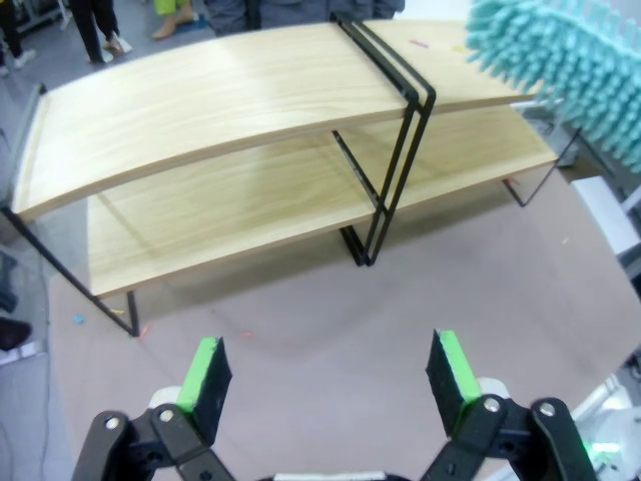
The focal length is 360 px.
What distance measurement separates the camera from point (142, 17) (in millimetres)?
2447

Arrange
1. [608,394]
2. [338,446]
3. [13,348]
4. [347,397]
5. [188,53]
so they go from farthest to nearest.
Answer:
[13,348], [608,394], [347,397], [338,446], [188,53]

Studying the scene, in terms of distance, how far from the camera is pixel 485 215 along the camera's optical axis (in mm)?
703

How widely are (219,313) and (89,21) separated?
225.9 cm

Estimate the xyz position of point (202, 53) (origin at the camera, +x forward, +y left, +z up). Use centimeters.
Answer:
(37.2, 13.8, 22.6)

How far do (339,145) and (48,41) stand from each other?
12.361 ft

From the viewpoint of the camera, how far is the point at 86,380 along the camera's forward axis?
0.49 metres

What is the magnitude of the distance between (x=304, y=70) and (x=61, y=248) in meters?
1.55

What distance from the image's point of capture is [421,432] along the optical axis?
0.49 meters

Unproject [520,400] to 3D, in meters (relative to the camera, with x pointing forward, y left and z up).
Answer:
(0.518, -0.342, -0.264)

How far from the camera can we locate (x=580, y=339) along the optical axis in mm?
576

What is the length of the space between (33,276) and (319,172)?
1589mm

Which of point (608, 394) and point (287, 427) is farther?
point (608, 394)

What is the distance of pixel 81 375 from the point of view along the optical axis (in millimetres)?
495

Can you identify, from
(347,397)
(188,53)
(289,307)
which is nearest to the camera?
(188,53)

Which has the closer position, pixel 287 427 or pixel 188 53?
pixel 188 53

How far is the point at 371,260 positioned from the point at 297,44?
36.6 centimetres

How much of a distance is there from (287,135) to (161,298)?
1.312 ft

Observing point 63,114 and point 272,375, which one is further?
point 272,375

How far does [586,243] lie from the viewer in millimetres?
692

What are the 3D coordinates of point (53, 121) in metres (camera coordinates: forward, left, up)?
(0.315, 0.301, 0.140)

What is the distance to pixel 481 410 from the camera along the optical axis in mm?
86

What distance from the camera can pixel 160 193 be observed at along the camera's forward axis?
0.49 meters
